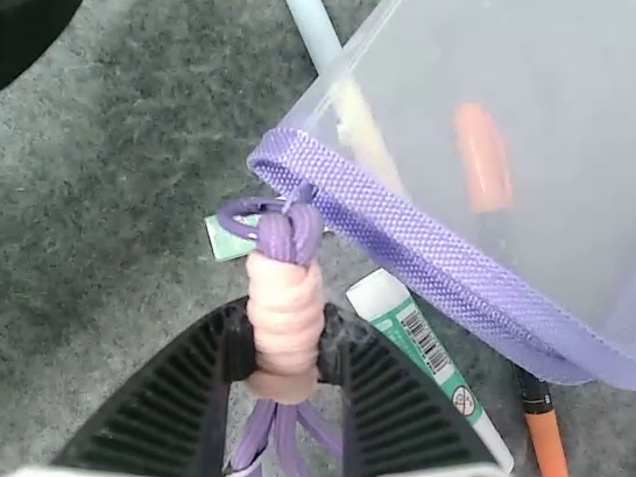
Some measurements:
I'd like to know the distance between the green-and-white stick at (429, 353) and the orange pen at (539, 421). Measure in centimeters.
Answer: 5.0 centimeters
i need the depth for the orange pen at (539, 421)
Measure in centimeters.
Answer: The orange pen at (539, 421) sits about 18.6 centimeters away.
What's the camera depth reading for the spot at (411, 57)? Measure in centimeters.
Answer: 20.5 centimeters or so.
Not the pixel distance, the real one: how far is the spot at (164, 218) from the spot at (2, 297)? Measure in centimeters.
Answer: Looks like 6.5 centimeters.
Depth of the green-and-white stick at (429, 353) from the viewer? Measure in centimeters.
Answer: It's 17.6 centimeters away.
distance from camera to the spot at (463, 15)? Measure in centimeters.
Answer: Depth: 20.8 centimeters.
